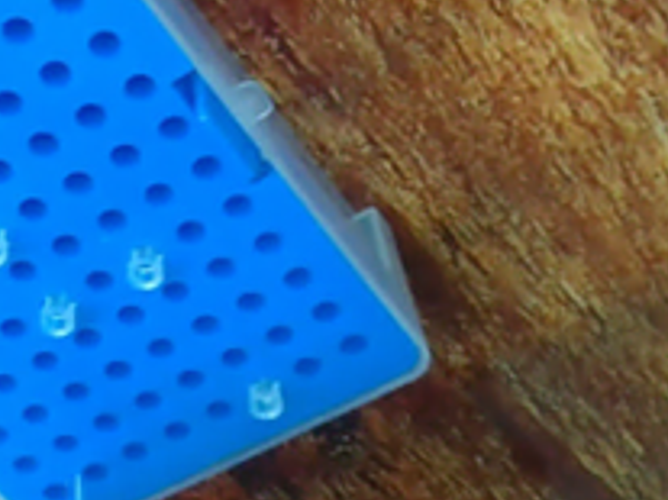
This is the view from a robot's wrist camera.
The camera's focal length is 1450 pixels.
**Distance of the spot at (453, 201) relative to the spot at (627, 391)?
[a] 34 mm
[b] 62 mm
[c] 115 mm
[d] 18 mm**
[b] 62 mm

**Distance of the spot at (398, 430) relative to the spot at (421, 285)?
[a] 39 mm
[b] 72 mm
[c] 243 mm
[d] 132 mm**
[a] 39 mm

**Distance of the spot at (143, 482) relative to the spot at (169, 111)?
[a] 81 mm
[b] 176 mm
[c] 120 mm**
[a] 81 mm

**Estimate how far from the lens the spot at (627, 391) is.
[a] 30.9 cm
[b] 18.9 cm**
[a] 30.9 cm

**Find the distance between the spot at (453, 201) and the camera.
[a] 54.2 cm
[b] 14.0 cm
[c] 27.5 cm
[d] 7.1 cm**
[c] 27.5 cm

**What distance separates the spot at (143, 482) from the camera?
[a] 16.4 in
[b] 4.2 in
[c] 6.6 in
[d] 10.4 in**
[d] 10.4 in

